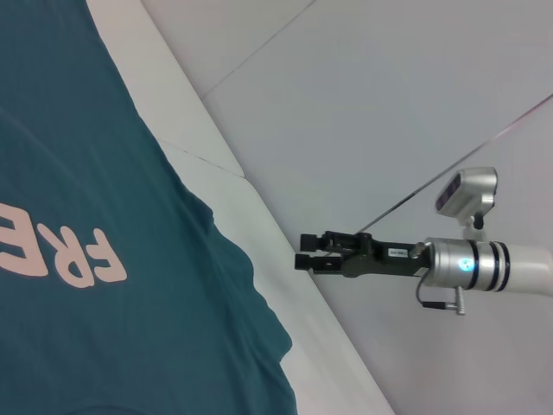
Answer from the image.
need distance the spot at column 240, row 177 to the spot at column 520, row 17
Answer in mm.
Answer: 496 mm.
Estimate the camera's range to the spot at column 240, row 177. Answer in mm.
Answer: 892 mm.
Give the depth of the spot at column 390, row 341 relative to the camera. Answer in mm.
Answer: 841 mm.
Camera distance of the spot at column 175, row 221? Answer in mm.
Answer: 544 mm.
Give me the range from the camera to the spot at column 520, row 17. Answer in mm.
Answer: 800 mm.
